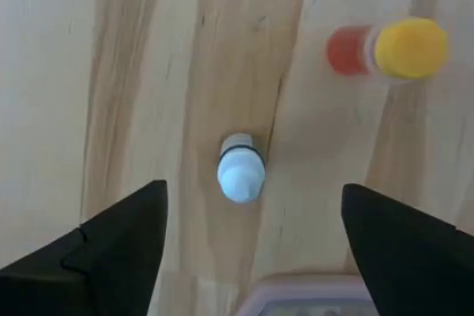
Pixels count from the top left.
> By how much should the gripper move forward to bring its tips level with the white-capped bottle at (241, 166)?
Close to 0.021 m.
